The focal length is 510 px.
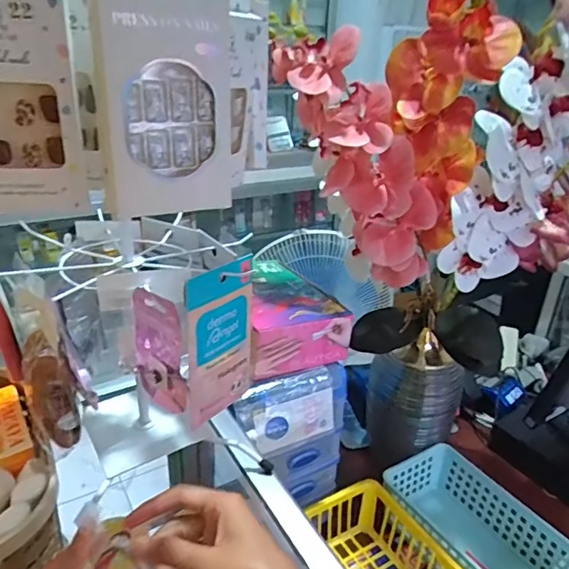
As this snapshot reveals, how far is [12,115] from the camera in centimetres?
28.2

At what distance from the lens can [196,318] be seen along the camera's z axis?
40.1cm

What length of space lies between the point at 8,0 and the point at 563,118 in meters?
0.521

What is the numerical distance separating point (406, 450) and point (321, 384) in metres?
0.280

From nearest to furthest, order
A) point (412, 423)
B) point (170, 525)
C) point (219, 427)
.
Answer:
point (170, 525) → point (219, 427) → point (412, 423)

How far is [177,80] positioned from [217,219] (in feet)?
5.887

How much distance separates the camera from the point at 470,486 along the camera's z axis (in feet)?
2.446

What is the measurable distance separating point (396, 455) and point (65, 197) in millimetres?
689

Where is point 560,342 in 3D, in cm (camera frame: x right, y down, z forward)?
(61.1, 12.9, 112.0)

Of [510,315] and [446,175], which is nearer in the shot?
[446,175]

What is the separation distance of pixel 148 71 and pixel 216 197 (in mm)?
78

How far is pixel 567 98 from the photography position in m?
0.522

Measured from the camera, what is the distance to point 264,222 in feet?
6.969

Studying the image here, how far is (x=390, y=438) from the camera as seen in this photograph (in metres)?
0.819

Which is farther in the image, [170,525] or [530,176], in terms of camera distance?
[530,176]

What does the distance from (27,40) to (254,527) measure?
32.5 cm

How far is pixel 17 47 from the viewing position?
0.856 feet

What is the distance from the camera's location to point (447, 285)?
28.42 inches

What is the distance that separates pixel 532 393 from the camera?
0.954 metres

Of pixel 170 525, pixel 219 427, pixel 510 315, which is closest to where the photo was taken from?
pixel 170 525

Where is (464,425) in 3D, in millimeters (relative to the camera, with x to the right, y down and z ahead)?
(335, 262, 942)

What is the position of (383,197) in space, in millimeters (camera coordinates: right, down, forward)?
(117, -104, 601)

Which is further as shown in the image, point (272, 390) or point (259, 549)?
point (272, 390)
